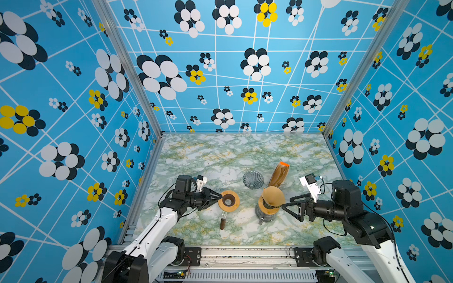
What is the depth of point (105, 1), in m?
0.701
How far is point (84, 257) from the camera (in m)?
0.658
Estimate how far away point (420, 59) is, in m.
0.637
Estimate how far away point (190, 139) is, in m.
1.204
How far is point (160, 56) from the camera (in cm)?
86.9
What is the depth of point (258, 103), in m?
1.091
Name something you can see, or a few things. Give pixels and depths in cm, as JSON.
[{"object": "grey glass dripper cone", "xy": [252, 180], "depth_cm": 95.2}, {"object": "grey ribbed glass carafe", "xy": [262, 217], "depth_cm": 79.5}, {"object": "glass scoop wooden handle", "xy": [222, 225], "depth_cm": 79.5}]
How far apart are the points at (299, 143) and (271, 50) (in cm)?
60.8
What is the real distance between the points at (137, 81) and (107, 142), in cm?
38.8
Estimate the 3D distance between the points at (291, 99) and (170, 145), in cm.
82.9
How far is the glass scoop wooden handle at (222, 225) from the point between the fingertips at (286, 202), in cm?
32.5
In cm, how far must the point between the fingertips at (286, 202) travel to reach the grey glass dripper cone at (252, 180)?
31.9
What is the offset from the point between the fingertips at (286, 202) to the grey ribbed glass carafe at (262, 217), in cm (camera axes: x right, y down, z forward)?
-6.5, 11.1, 14.8
